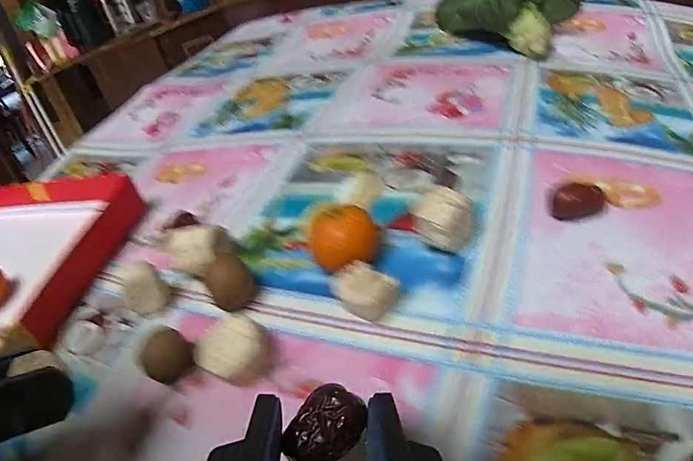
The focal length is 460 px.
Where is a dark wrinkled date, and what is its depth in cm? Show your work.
Position in the image: (324, 429)
Edge pixels: (297, 413), (352, 451)
Apparent size = sqrt((352 - 297)^2 + (451 - 413)^2) = 67 px
True size: about 1.8 cm
Distance = focal length * true size / apparent size = 460 * 1.8 / 67 = 12.4 cm
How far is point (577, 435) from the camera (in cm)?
12.6
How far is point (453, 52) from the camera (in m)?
0.37
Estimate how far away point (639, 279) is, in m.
0.16
